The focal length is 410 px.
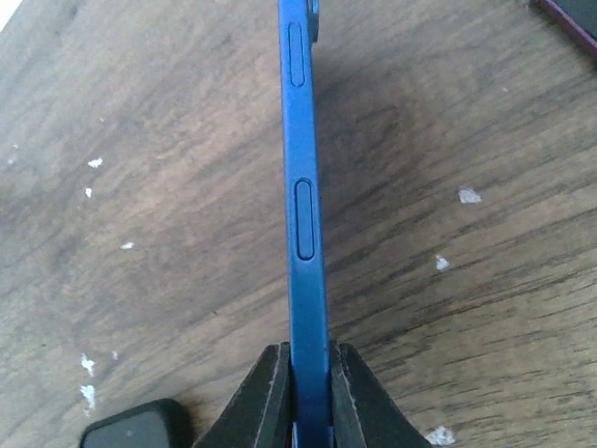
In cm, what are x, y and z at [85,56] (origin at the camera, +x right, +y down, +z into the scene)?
(-15.5, -12.1, 29.4)

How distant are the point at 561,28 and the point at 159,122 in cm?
19.3

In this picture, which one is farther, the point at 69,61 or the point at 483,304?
the point at 69,61

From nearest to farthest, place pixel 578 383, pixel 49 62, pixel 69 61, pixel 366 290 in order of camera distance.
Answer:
pixel 578 383
pixel 366 290
pixel 69 61
pixel 49 62

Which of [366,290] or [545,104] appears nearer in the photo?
[545,104]

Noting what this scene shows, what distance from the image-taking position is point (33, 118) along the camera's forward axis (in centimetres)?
33.0

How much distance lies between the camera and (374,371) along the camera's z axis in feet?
0.450

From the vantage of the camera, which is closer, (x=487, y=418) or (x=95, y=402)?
(x=487, y=418)

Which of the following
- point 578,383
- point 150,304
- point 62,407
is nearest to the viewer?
point 578,383

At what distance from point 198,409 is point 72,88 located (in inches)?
9.78

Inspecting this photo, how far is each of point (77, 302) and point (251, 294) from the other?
0.142 meters

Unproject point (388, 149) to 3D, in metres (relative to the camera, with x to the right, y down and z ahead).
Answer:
(0.032, -0.027, 0.146)

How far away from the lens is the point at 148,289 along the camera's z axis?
21.3 cm

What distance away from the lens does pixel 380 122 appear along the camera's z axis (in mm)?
149

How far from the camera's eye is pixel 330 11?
17.0 centimetres

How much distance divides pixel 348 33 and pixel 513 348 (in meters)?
0.130

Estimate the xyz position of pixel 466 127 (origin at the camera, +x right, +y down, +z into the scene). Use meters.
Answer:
(0.055, -0.032, 0.131)

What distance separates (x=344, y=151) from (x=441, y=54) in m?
0.048

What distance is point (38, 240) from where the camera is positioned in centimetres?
29.4

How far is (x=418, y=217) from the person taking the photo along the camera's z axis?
0.136 metres

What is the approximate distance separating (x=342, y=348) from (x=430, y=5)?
0.418ft

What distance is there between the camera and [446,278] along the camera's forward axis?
128mm

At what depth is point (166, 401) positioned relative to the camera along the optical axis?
18.5 cm
